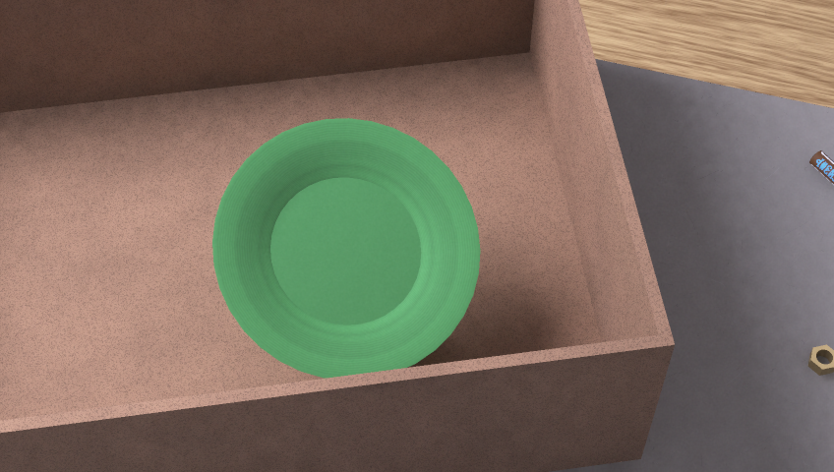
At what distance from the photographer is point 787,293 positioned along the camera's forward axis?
1137 millimetres

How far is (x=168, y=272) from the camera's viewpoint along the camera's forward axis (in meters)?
1.145

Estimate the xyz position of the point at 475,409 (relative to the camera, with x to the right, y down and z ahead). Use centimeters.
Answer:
(3.8, 11.4, 95.2)

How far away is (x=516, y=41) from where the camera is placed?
4.120 ft

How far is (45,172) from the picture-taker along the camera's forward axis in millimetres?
1200

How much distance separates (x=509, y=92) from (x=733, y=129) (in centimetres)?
19.1

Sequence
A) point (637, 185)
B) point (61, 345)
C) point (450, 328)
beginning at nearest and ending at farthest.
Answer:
point (450, 328)
point (61, 345)
point (637, 185)

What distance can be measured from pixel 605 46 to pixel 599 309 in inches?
49.43

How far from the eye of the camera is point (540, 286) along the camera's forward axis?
1.137 meters

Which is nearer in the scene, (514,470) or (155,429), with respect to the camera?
(155,429)

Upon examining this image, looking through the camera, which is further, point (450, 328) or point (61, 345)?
point (61, 345)

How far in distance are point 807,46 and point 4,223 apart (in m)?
1.499

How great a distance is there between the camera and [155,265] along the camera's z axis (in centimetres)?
114.9

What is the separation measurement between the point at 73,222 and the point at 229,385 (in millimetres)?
202

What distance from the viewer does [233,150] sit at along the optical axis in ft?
3.975

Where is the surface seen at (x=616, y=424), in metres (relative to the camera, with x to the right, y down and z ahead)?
(0.138, 0.130, 1.003)

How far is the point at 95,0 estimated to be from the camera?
1141 millimetres
